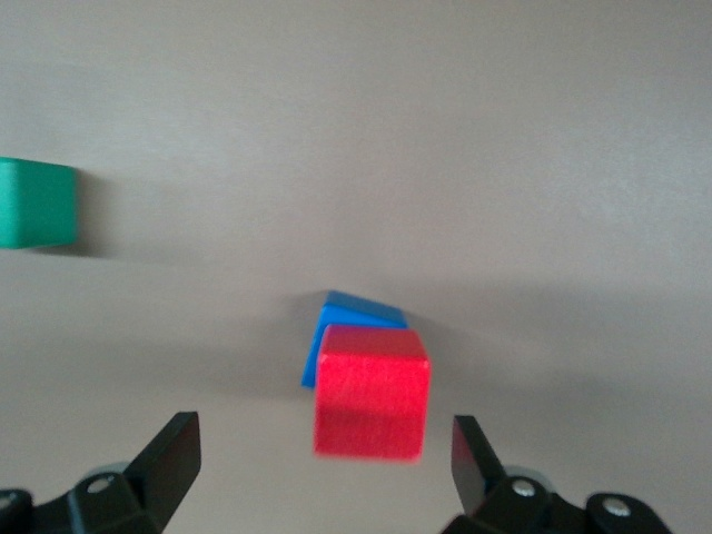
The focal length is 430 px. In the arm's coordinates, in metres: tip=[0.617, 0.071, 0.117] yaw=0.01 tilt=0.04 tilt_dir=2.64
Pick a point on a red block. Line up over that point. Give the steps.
Red block: pixel (374, 369)
Where the gripper would land: (332, 413)
Offset right in the picture ≈ 0.017 m
Offset up in the picture ≈ 0.018 m
Picture right, in the arm's axes = (cos(yaw), sin(yaw)) = (cos(0.01), sin(0.01)) = (1.000, 0.010)
Picture up, in the arm's axes = (-sin(yaw), cos(yaw)) = (-0.010, 1.000)
Move = offset right × picture right + offset up × picture up = 0.017 × (1.000, 0.010) + 0.018 × (-0.010, 1.000) = (0.017, 0.018) m
Goal = tip + move = (0.617, 0.071) + (0.017, 0.018) = (0.634, 0.089) m
Distance to move = √(0.017² + 0.018²) = 0.025 m
Lined up already (within 0.02 m)? 0.025 ≥ 0.02, so no
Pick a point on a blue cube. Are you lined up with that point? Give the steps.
Blue cube: pixel (342, 308)
Where the gripper would land: (332, 413)
Offset right in the picture ≈ -0.001 m
Offset up in the picture ≈ 0.031 m
Picture right, in the arm's axes = (cos(yaw), sin(yaw)) = (cos(0.01), sin(0.01)) = (1.000, 0.010)
Picture up, in the arm's axes = (-sin(yaw), cos(yaw)) = (-0.010, 1.000)
Move = offset right × picture right + offset up × picture up = -0.001 × (1.000, 0.010) + 0.031 × (-0.010, 1.000) = (-0.001, 0.031) m
Goal = tip + move = (0.617, 0.071) + (-0.001, 0.031) = (0.616, 0.102) m
Distance to move = √((-0.001)² + 0.031²) = 0.031 m
Lined up (within 0.02 m)? 0.031 ≥ 0.02, so no
